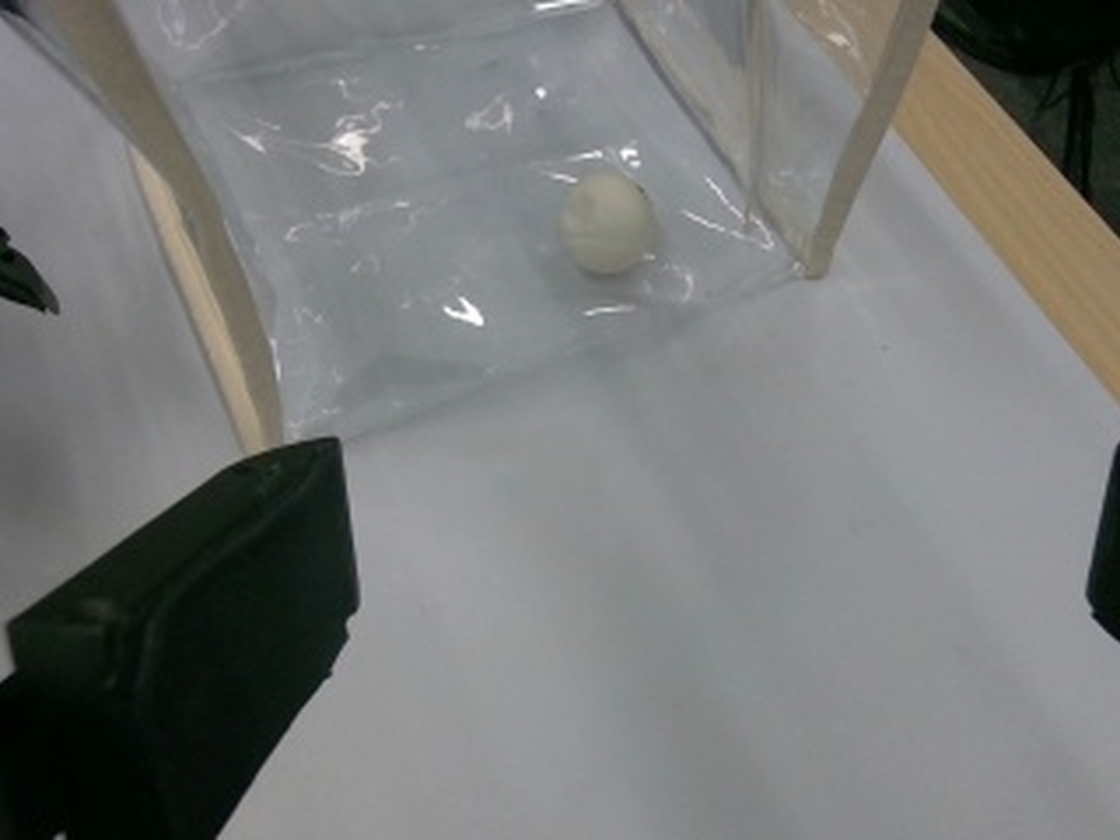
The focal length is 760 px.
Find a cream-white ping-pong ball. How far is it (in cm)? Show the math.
Position in the image: (610, 218)
Opposite edges: (561, 224), (656, 224)
Span in the image = 656 - 561 = 95 px
True span ~ 4.2 cm
Depth = focal length * true span / span in the image = 760 * 4.2 / 95 = 33.6 cm
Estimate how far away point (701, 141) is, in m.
0.37
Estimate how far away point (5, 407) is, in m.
0.27
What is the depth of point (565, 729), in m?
0.24
